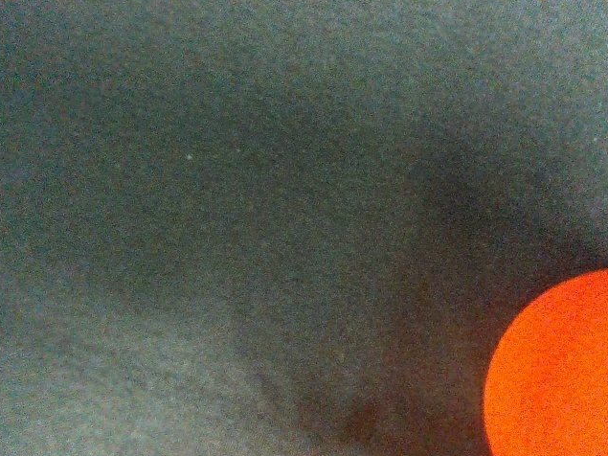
Q: I'm checking: point [248, 137] further than 0.056 metres from the camera? (yes/no)
A: Yes
Q: i need the depth for point [177, 433]
No need to be exact. Tell me briefly.
A: It's about 0.13 metres away.
Q: Give me the range from the camera to point [424, 39]. No need to be exact. Tell me briefly.
A: I'd say 0.13 metres.
Q: Along the viewing direction, how far away is point [415, 67]? No need to be exact. Tell me briefly.
A: Somewhere near 0.13 metres.
Q: What depth does the camera see point [72, 357] at? No need to be exact. Tell me briefly.
A: That's 0.13 metres.
